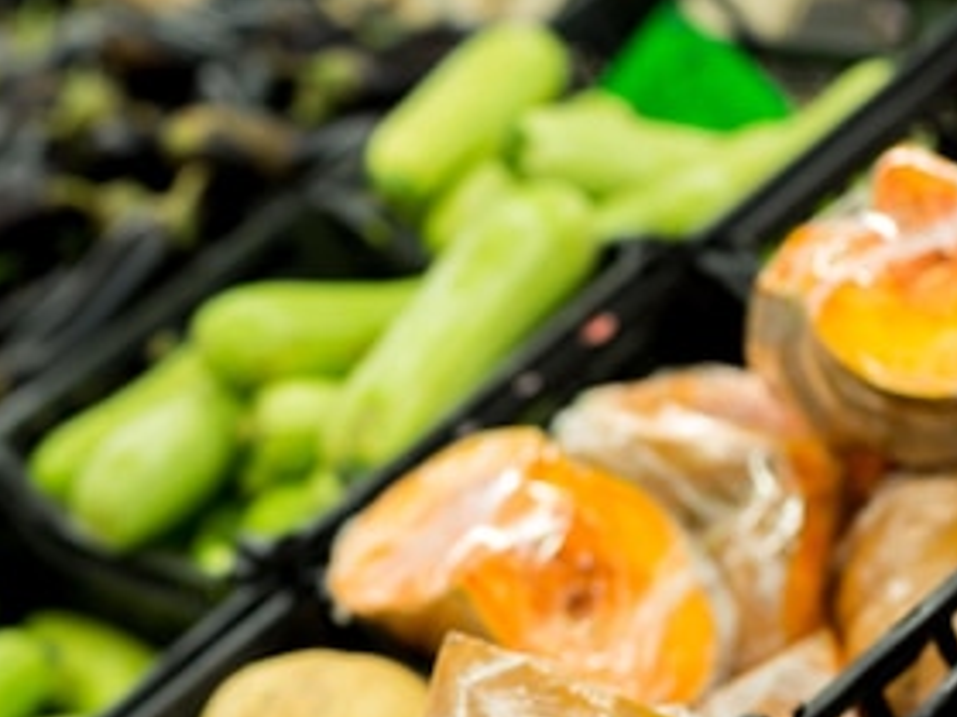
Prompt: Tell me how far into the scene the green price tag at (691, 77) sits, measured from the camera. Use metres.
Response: About 2.19 meters.

